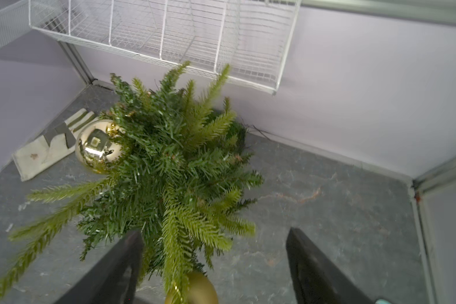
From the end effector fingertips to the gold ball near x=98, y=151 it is 6.3 inches.
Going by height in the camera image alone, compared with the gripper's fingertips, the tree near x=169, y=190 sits higher.
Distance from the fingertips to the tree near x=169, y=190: 6.6 inches.
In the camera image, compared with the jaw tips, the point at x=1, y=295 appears lower.
